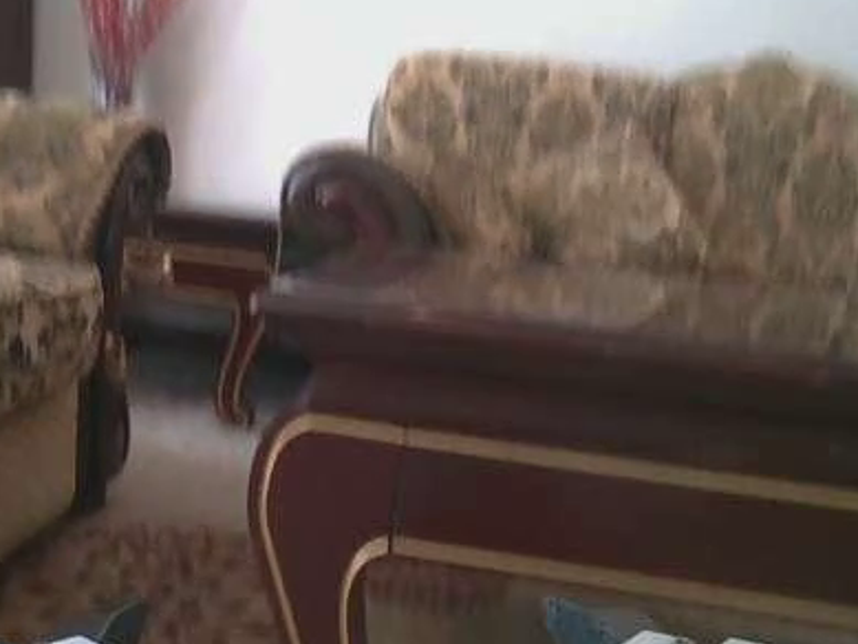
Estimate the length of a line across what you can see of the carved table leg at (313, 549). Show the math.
True span ~ 10.2 cm
Edge pixels: (257, 543), (377, 557)
Span in pixels = sqrt((377 - 257)**2 + (557 - 543)**2) = 121 px
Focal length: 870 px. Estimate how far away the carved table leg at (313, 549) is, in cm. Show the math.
Depth = focal length * true span / span in pixels = 870 * 10.2 / 121 = 73.3 cm
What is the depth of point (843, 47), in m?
2.391
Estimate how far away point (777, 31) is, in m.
2.411
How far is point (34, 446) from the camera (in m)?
1.234
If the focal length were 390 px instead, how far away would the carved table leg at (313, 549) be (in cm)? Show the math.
Depth = focal length * true span / span in pixels = 390 * 10.2 / 121 = 32.9 cm
